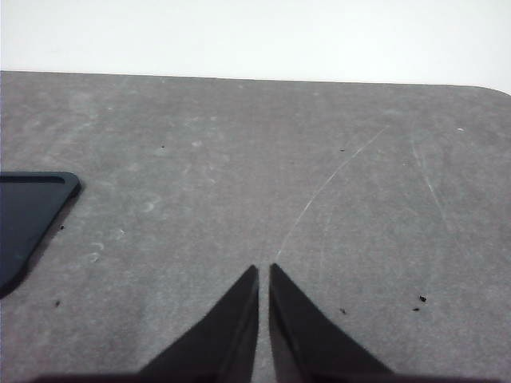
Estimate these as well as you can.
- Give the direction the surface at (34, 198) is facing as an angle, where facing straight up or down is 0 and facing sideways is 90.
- Roughly 1°
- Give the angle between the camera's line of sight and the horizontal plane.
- Roughly 34°
